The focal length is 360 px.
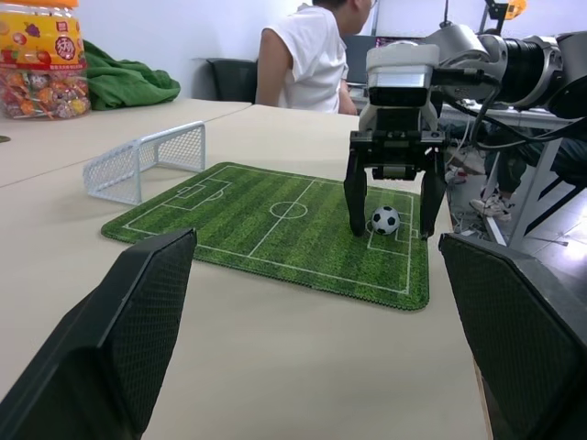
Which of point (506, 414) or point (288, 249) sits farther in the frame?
point (288, 249)

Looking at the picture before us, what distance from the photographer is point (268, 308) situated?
0.199 m

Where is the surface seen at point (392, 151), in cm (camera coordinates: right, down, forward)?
(7.7, -5.4, 28.1)

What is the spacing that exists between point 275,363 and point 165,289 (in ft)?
0.330

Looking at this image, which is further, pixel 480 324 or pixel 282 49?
pixel 282 49

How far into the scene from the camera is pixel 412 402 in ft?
0.488

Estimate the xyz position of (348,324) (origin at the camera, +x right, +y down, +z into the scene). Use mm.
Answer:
(29, 54, 190)

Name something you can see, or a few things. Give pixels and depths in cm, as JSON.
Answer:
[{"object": "seated person", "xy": [313, 55], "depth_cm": 109.7}]

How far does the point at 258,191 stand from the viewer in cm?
35.4

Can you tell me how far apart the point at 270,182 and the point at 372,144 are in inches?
5.19

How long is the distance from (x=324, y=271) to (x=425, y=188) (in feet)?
0.365

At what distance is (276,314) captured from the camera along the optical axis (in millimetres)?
195

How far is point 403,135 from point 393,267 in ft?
0.338

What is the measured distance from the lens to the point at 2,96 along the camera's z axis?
1.876 ft

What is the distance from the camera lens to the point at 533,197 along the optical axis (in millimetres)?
1371

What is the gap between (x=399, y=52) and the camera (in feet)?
0.851

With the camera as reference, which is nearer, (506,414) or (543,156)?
(506,414)

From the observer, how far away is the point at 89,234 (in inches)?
10.29
